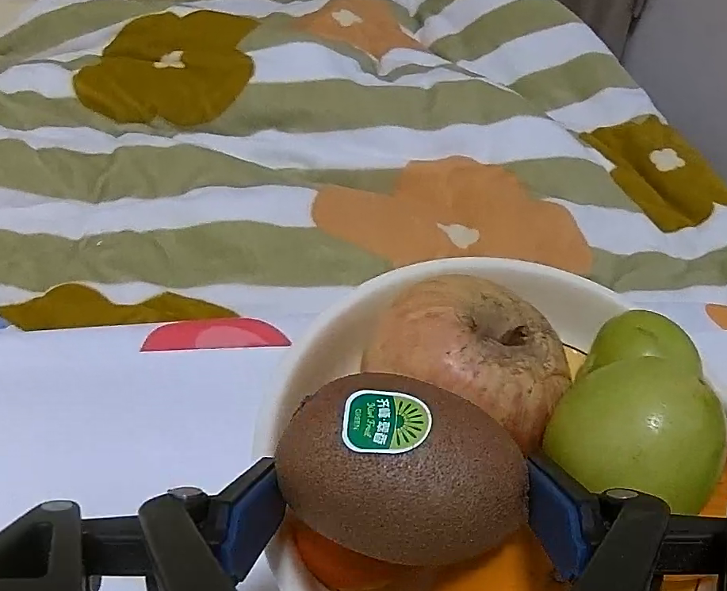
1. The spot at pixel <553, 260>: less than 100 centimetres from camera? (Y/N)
Y
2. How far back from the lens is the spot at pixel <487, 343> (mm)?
around 178 millimetres
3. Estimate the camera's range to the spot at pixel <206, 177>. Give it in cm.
around 61.6 centimetres
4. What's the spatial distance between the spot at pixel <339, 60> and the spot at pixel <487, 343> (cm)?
around 63.2 centimetres
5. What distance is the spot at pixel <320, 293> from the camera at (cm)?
around 51.8 centimetres
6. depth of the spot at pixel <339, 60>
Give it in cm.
around 72.0 centimetres
